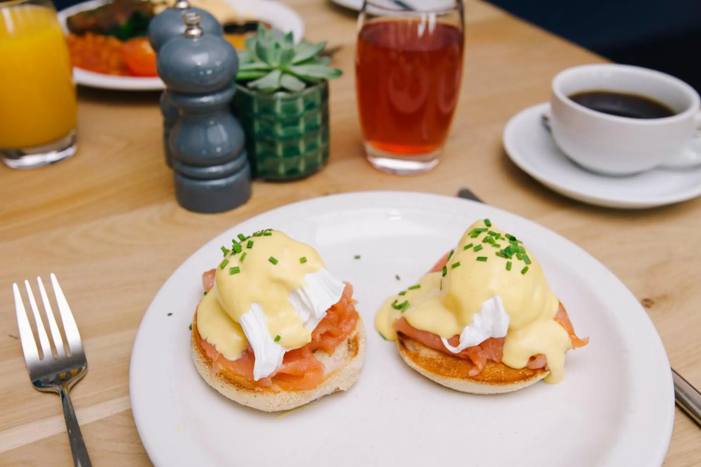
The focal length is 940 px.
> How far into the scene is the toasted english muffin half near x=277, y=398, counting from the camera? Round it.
The distance from the camera to the toasted english muffin half near x=277, y=398 is 46 centimeters.
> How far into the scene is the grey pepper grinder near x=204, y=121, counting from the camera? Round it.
The distance from the camera to the grey pepper grinder near x=204, y=121 is 59 centimeters.
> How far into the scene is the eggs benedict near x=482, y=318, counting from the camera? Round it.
The distance from the camera to the eggs benedict near x=482, y=318 is 48 centimeters.
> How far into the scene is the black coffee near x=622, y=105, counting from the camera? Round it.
The distance from the camera to the black coffee near x=622, y=105 is 64 centimeters.
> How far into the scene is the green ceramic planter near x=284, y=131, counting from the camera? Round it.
The distance from the camera to the green ceramic planter near x=284, y=131 is 62 centimeters.
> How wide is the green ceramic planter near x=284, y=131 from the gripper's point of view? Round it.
Measured across, the green ceramic planter near x=284, y=131 comes to 7 centimeters.
